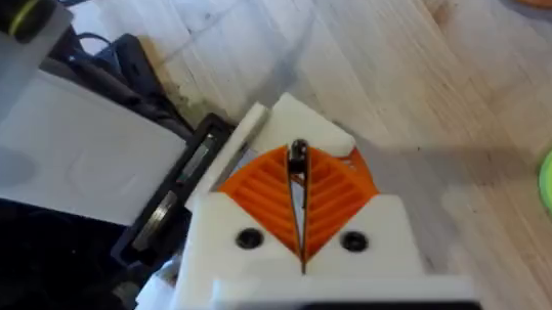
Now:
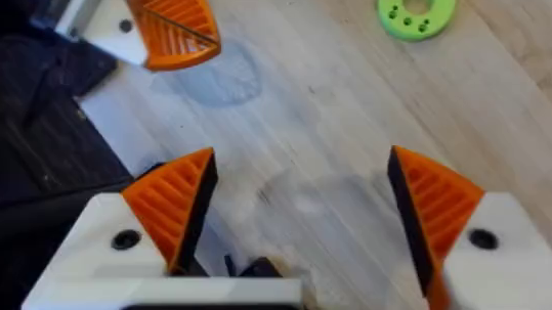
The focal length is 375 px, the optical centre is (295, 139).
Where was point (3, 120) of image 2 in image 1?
hidden
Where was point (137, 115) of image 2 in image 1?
hidden
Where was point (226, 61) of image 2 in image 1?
hidden
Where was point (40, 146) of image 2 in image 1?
hidden
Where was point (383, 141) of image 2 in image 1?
out of view
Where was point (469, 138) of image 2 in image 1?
out of view
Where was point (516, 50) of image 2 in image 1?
out of view
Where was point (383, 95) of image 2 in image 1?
[526, 292]
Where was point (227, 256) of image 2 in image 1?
out of view
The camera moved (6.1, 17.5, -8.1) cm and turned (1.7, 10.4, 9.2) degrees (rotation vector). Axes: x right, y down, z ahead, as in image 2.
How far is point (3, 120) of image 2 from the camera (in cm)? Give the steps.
Same point in image 1: hidden, so can't triangulate
Depth ≈ 139.2 cm
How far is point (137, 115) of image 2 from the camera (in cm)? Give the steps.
Same point in image 1: hidden, so can't triangulate
Depth ≈ 47.2 cm
